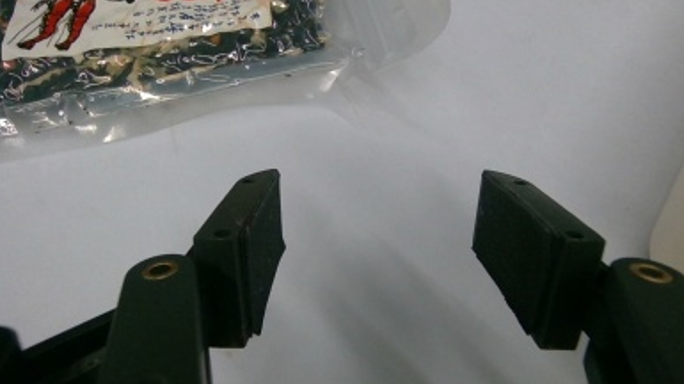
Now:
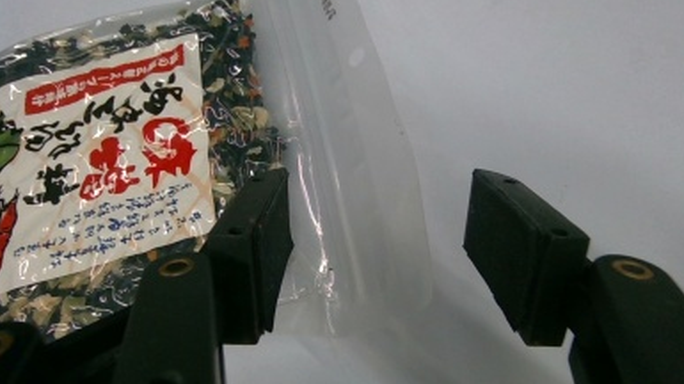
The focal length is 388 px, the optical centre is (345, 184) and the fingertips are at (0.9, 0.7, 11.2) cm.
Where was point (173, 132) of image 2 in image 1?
out of view
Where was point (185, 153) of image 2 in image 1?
out of view
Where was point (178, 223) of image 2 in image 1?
[239, 20]
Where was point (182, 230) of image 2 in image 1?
[242, 23]
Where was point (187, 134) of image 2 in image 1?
out of view
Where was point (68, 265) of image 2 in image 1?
[140, 39]
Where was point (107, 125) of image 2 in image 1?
out of view
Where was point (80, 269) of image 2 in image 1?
[151, 42]
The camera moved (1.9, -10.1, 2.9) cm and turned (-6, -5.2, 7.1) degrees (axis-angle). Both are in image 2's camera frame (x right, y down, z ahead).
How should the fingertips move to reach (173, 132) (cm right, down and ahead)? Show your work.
Same point in image 1: out of view, so can't triangulate
Depth ~ 15.7 cm
Right of the camera = (x - centre x) * depth / focal length = (173 - 345) * 15.7 / 388 = -7.0 cm
Down from the camera = (y - centre y) * depth / focal length = (132 - 184) * 15.7 / 388 = -2.1 cm
Offset = (right, down, depth) - fingertips = (-7.0, -2.1, 15.7) - (0.9, 0.7, 11.2) = (-7.9, -2.8, 4.5) cm
Would the fingertips close on that exact spot? no
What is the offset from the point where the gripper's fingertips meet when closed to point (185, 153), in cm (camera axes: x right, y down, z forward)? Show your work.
Same point in image 1: out of view, so can't triangulate
Depth ~ 15.3 cm
Right of the camera = (x - centre x) * depth / focal length = (185 - 345) * 15.3 / 388 = -6.3 cm
Down from the camera = (y - centre y) * depth / focal length = (153 - 184) * 15.3 / 388 = -1.2 cm
Offset = (right, down, depth) - fingertips = (-6.3, -1.2, 15.3) - (0.9, 0.7, 11.2) = (-7.2, -1.9, 4.1) cm
Would the fingertips close on that exact spot? no
